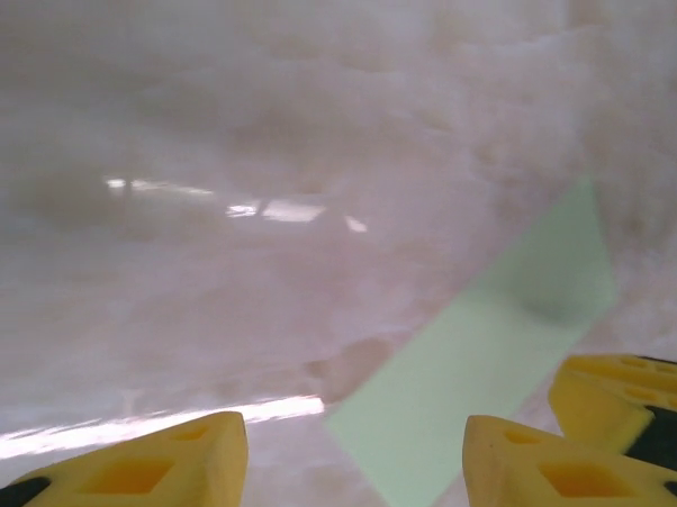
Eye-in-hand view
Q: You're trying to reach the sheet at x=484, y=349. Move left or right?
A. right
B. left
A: A
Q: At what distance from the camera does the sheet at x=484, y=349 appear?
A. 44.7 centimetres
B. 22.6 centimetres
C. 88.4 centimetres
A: B
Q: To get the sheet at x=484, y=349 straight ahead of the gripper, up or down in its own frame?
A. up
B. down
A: B
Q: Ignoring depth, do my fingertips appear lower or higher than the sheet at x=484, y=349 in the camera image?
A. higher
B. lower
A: B
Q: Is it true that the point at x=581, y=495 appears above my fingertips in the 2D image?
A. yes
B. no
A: B
